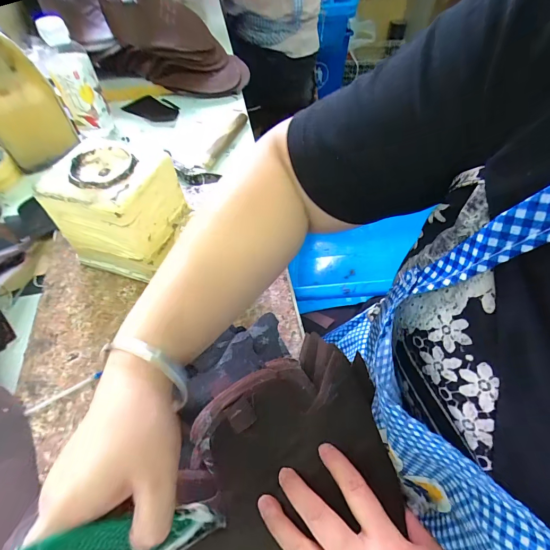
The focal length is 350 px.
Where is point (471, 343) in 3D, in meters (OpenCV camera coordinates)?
(0.112, 0.039, 0.197)

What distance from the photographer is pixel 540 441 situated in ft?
0.549

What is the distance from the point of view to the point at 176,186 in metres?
0.406

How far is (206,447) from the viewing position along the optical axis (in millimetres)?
283

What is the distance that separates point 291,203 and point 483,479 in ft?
0.707

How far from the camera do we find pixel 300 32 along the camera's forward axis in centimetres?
112.6

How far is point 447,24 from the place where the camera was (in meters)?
0.185

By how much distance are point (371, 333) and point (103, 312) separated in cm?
30.3

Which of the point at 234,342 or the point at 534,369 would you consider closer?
the point at 534,369

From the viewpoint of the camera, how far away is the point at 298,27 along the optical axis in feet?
3.630

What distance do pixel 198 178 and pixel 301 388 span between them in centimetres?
39.4

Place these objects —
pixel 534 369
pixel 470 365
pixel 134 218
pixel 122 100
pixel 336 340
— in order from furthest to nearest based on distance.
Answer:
1. pixel 122 100
2. pixel 336 340
3. pixel 134 218
4. pixel 470 365
5. pixel 534 369

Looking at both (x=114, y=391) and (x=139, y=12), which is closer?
(x=114, y=391)

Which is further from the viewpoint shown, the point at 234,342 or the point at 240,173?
the point at 240,173

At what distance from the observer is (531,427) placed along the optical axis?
17.1 centimetres

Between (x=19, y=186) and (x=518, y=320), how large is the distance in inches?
28.56

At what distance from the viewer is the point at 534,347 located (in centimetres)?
17.1

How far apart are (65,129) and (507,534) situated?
29.16 inches

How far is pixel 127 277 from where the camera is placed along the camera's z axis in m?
0.428

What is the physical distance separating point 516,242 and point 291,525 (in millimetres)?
232

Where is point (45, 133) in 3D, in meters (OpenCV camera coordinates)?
(-0.393, -0.242, 0.592)

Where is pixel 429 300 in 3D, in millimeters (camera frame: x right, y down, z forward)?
(98, 16, 220)

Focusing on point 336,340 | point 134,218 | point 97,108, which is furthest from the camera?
point 97,108
